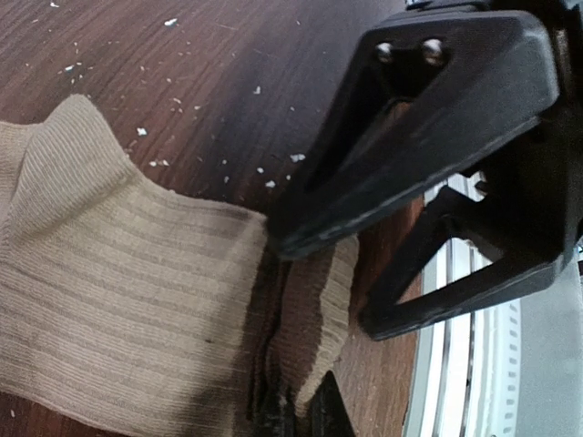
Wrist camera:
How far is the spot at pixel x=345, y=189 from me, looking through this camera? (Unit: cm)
~6.5 centimeters
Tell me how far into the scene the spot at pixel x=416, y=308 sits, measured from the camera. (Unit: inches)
~4.0 inches
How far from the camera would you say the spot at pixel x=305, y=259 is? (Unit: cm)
~10.0 centimeters
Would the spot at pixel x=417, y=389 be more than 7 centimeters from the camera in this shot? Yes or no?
yes
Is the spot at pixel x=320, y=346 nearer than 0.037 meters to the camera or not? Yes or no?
no
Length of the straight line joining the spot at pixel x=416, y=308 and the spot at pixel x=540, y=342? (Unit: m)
~0.240 meters
